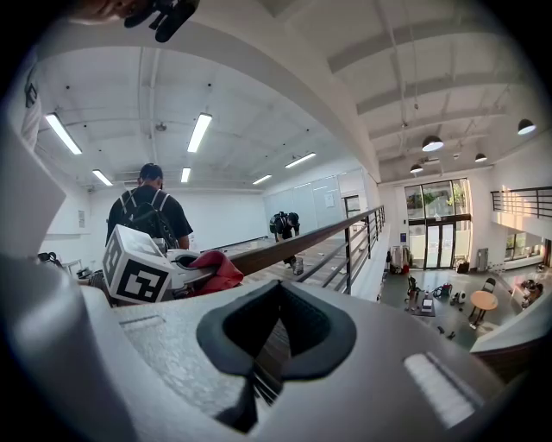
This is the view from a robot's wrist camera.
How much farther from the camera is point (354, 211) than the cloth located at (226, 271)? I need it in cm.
681
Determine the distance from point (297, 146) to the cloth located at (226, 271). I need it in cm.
499
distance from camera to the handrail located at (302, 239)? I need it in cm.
74
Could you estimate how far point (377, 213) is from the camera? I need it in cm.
390
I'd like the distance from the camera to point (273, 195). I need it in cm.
662
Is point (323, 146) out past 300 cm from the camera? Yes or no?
Yes
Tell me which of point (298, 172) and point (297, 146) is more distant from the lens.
point (298, 172)
